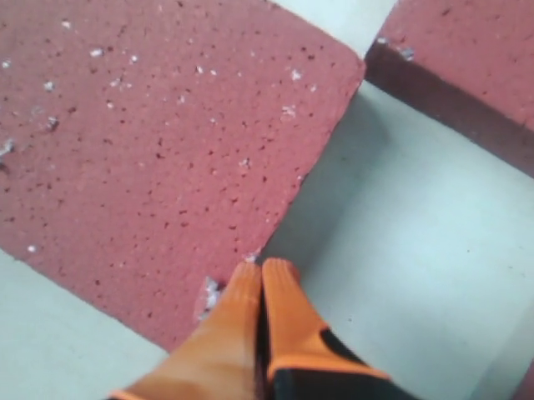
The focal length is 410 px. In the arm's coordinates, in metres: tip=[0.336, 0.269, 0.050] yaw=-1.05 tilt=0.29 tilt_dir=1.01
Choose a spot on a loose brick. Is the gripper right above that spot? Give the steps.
Loose brick: at (151, 150)
Spot straight below the gripper: (282, 239)
Gap right in the picture ≈ -0.042 m
Gap up in the picture ≈ 0.040 m
Picture right, in the arm's axes = (cos(yaw), sin(yaw)) = (cos(-1.05), sin(-1.05)) = (0.498, -0.867)
Picture up, in the arm's axes = (-sin(yaw), cos(yaw)) = (0.867, 0.498)
Move = gap right * picture right + gap up * picture up = -0.042 * (0.498, -0.867) + 0.040 * (0.867, 0.498) = (0.014, 0.056) m
Goal = tip + move = (0.336, 0.269) + (0.014, 0.056) = (0.350, 0.325) m
Distance to move = sqrt(0.014^2 + 0.056^2) = 0.058 m
Lined up (within 0.02 m)? 0.058 >= 0.02, so no
